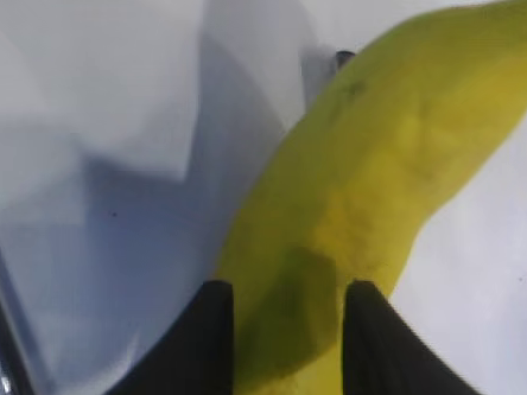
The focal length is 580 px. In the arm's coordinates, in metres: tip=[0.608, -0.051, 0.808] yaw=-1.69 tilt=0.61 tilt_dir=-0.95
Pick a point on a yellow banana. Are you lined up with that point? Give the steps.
Yellow banana: pixel (398, 166)
Going straight down, the gripper lands at: (290, 323)
Error right in the picture ≈ 0.014 m
Error up in the picture ≈ 0.033 m
Picture right, in the arm's axes = (cos(yaw), sin(yaw)) = (cos(-1.69), sin(-1.69)) = (-0.119, -0.993)
Picture up, in the arm's axes = (-sin(yaw), cos(yaw)) = (0.993, -0.119)
Move = error right × picture right + error up × picture up = 0.014 × (-0.119, -0.993) + 0.033 × (0.993, -0.119) = (0.031, -0.018) m
Goal = tip + move = (0.608, -0.051) + (0.031, -0.018) = (0.639, -0.069) m
Length of the move = √(0.031² + (-0.018)²) = 0.036 m
Lined up (within 0.02 m)? 0.036 ≥ 0.02, so no
